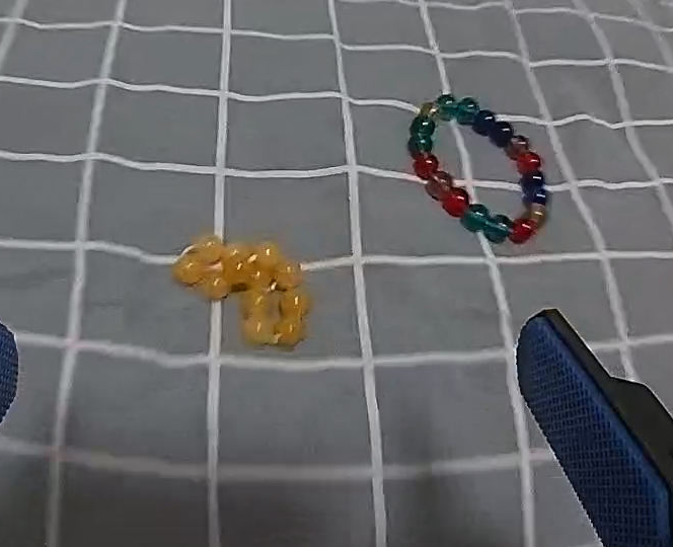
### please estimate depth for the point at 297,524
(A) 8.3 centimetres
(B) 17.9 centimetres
(B) 17.9 centimetres

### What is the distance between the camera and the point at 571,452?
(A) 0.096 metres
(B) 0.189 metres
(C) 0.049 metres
(A) 0.096 metres

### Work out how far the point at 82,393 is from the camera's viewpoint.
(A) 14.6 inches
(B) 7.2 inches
(B) 7.2 inches

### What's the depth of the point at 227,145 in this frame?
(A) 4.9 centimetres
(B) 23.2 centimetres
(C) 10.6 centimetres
(B) 23.2 centimetres

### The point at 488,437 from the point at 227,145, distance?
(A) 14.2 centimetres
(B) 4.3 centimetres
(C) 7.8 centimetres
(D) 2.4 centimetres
(A) 14.2 centimetres

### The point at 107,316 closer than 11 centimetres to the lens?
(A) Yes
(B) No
(B) No

